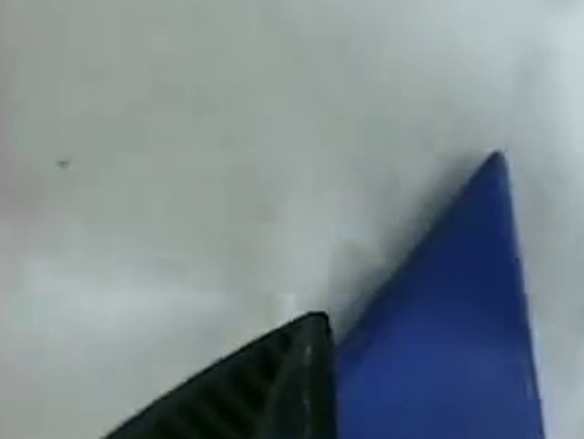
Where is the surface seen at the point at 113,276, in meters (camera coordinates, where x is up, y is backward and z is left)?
(-0.007, -0.131, 0.023)

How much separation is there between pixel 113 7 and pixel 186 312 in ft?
0.13

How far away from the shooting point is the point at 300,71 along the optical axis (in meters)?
0.12

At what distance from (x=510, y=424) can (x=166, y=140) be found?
0.05 m

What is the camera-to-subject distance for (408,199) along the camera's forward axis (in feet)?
0.40

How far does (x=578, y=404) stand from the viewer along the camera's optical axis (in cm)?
13.2

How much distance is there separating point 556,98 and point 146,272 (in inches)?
2.21

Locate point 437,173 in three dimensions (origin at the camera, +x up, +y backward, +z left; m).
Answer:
(0.006, -0.119, -0.018)

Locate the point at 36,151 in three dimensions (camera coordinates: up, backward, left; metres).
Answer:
(0.008, -0.124, 0.031)

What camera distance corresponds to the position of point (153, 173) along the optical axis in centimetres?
12.3

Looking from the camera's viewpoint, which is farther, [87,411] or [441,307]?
[87,411]

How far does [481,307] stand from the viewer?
114 millimetres

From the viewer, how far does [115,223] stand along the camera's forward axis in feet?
0.42

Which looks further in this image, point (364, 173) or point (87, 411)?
point (87, 411)

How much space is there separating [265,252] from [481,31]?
1.54 inches

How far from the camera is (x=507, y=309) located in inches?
4.49

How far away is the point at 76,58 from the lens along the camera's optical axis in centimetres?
11.8

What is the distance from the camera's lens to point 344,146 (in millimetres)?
119
